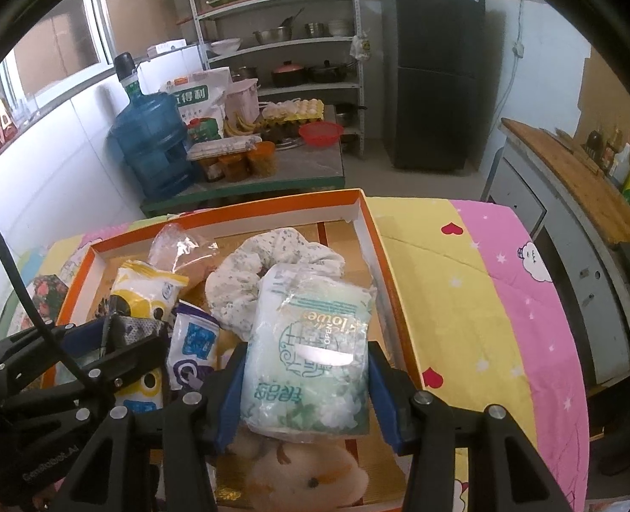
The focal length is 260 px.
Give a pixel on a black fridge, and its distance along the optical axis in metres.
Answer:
(435, 75), 1.167 metres

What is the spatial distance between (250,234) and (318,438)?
0.184m

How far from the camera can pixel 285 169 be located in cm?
85.4

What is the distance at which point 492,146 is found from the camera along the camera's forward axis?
55.71 inches

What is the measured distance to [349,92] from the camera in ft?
5.286

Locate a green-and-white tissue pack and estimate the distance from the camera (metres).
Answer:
(309, 355), 0.095 metres

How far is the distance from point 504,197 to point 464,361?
2.950 feet

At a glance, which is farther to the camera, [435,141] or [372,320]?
[435,141]

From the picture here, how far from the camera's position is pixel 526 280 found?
17.7 cm

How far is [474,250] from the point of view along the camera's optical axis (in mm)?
204

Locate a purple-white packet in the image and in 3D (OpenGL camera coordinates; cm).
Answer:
(191, 342), at (-6.9, -4.7, -12.8)

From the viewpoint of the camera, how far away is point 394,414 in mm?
67

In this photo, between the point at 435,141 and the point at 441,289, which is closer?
the point at 441,289

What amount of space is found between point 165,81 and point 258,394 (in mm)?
1458

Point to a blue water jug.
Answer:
[150, 148]

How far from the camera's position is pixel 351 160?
6.062ft

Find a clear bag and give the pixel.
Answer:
(177,254)

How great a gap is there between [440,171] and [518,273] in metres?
1.833

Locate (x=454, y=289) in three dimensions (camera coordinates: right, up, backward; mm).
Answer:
(108, -24, -180)

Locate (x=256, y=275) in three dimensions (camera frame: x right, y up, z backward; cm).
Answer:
(-4.2, -1.3, -18.2)

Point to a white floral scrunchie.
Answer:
[261, 271]

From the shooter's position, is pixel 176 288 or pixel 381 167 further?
pixel 381 167

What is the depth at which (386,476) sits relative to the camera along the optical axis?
102 millimetres
